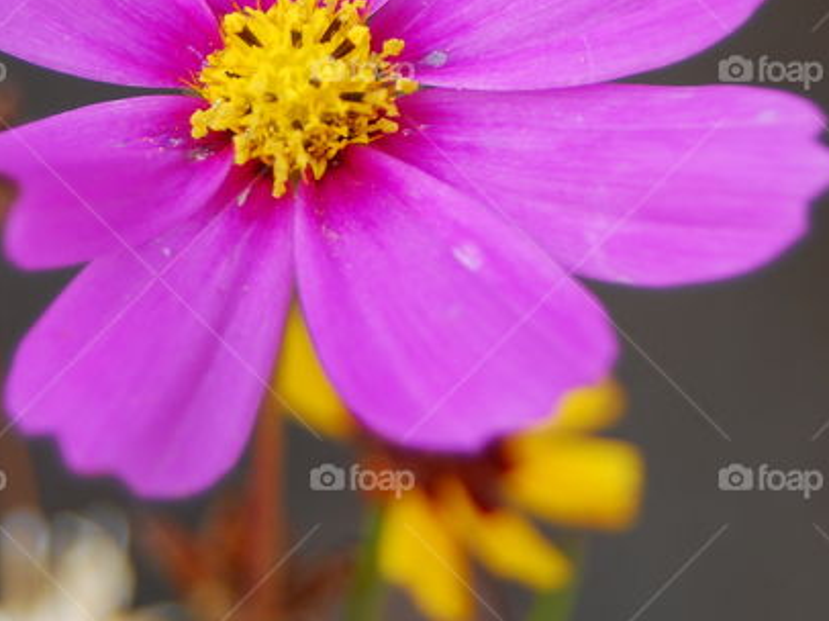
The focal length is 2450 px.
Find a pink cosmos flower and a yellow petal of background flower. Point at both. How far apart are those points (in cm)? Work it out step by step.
Pink cosmos flower: at (321, 17), depth ≈ 16.4 cm
Yellow petal of background flower: at (574, 479), depth ≈ 20.8 cm
Difference in the image plane ≈ 4.3 cm
Depth difference = 20.8 - 16.4 = 4.4 cm
Distance = sqrt(difference in the image plane^2 + depth difference^2) = sqrt(4.3^2 + 4.4^2) = 6.2 cm
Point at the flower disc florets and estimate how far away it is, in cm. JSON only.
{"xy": [299, 82], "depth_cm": 16.1}
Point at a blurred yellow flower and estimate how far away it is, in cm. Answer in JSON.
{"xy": [476, 489], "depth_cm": 19.0}
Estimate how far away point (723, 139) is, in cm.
14.4
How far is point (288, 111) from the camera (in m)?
0.16
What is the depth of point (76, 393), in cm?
13.9
